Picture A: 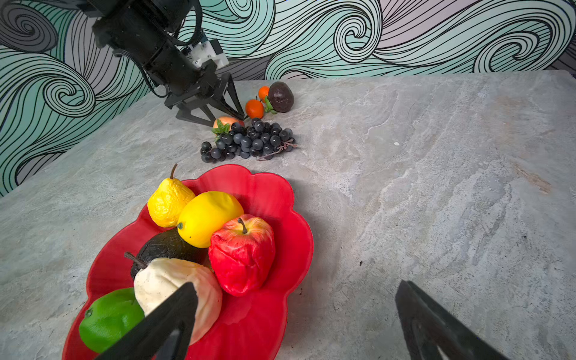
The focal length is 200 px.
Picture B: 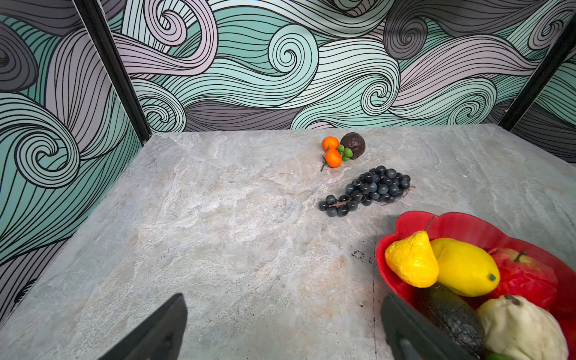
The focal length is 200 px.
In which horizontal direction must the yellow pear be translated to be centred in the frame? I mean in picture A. right
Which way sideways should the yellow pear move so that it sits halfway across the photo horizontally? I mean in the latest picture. left
